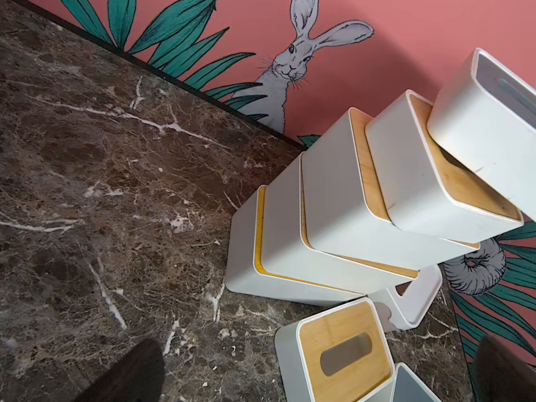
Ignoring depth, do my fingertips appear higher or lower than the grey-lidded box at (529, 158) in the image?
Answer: lower
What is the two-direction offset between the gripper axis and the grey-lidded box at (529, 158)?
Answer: 17.9 cm right / 2.2 cm down
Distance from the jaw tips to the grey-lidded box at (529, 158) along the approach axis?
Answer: 18.1 cm
